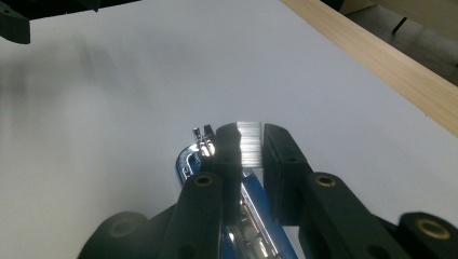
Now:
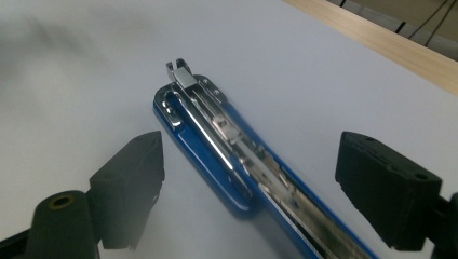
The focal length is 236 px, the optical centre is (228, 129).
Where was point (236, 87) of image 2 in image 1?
hidden
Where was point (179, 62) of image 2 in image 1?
[207, 128]
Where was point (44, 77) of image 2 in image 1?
[80, 109]
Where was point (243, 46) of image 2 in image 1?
[281, 97]
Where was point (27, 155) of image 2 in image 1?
[49, 200]
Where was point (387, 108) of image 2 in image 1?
[442, 207]
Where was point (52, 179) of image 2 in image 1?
[66, 234]
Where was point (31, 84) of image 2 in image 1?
[67, 116]
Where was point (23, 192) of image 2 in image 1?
[38, 244]
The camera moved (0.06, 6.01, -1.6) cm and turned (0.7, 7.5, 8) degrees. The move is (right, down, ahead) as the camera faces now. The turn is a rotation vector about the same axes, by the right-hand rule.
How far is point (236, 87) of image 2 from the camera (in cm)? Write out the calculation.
In image 1: hidden, so can't triangulate
Depth by eye ≈ 23.3 cm
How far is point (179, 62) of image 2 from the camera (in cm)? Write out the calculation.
In image 1: (207, 128)
Lens distortion: small
With the camera's turn undone = (207, 128) rotated by (-0.7, -7.5, -8) degrees = (176, 136)
Disparity in y = 136 − 62 = 74 px
Pixels from centre = 136 − 129 = 7 px
Depth = (focal length × move down − pixels from centre × move ahead) / disparity = (236 × 6.01 − 7 × (-1.6)) / 74 = (1418.36 − (-11.2)) / 74 = 1429.56 / 74 = 19.3 cm
